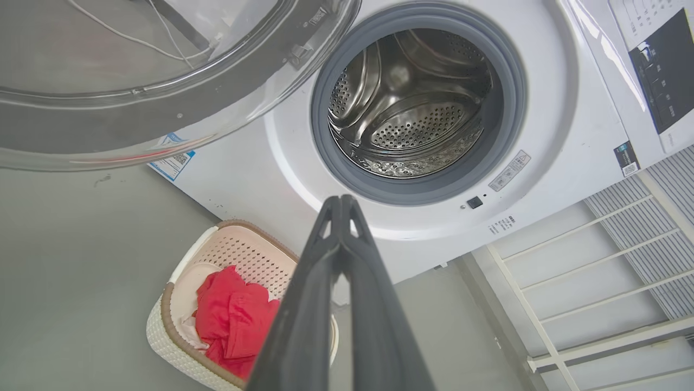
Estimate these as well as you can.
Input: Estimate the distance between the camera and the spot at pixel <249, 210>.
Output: 0.588 metres
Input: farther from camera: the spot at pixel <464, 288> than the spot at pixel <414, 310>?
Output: Yep
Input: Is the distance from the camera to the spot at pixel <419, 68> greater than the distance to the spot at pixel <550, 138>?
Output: Yep
